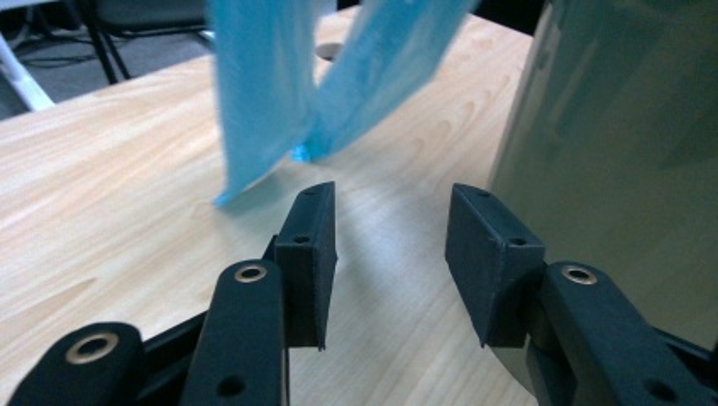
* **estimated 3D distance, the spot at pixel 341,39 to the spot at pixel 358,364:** 0.391 m
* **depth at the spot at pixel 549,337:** 0.070 m
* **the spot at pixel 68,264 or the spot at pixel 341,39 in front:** The spot at pixel 68,264
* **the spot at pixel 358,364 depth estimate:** 0.189 m
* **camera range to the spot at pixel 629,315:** 0.060 m
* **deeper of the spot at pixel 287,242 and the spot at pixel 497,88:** The spot at pixel 497,88
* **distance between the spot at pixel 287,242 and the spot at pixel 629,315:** 0.063 m
